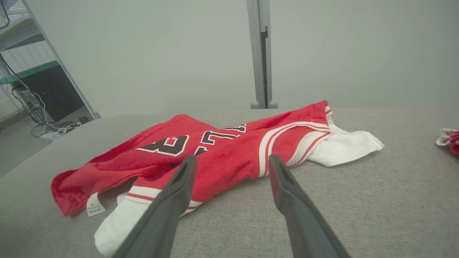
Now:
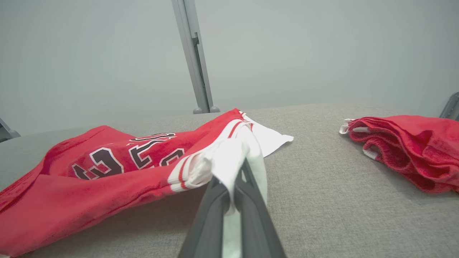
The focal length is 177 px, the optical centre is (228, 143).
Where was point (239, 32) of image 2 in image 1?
[311, 25]
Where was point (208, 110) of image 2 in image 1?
[266, 105]
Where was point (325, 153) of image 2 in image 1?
[420, 164]
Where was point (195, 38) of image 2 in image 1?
[265, 32]
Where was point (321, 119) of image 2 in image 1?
[411, 126]
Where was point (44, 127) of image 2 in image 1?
[119, 110]
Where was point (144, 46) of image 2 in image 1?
[213, 40]
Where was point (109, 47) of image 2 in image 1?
[182, 40]
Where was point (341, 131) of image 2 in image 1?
[438, 142]
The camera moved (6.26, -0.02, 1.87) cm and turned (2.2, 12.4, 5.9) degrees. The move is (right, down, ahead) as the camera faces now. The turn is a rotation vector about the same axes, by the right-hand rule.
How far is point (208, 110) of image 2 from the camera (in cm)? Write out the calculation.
Same point in image 1: (266, 105)
Lens distortion: small
Corrected for the turn = (266, 105) rotated by (-2.2, -12.4, -5.9) degrees = (223, 111)
Shift in x = 223 − 208 = 15 px
Pixels from centre = 223 − 228 = -5 px
Depth = (focal length × move right − pixels from centre × move ahead) ÷ shift = (177 × 6.26 − (-5) × 1.87) ÷ 15 = (1108.02 − (-9.35)) ÷ 15 = 1117.37 ÷ 15 = 74.5 cm
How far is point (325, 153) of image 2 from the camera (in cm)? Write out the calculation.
Same point in image 1: (420, 164)
Lens distortion: too large to triangulate
Estimated depth ≈ 24.0 cm
